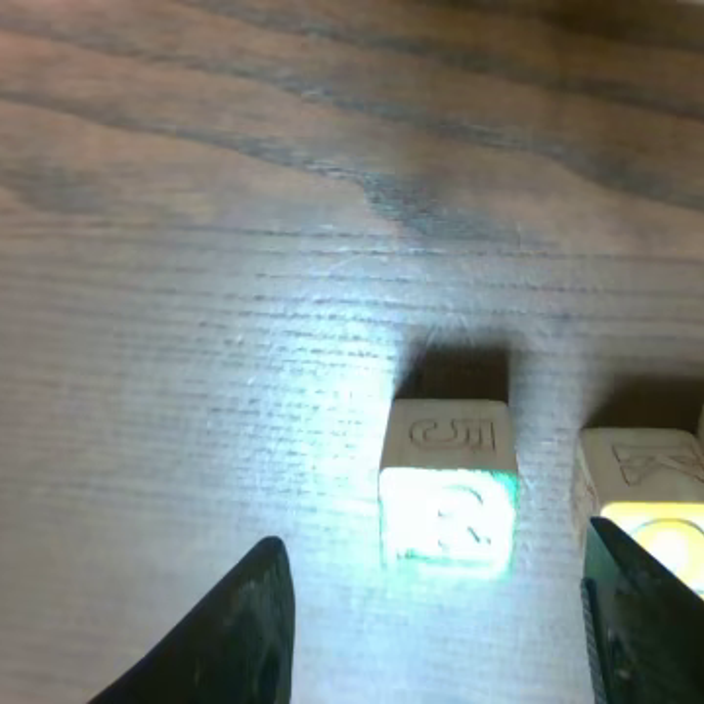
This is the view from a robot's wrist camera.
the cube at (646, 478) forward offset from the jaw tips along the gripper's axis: 45 millimeters
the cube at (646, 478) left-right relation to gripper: right
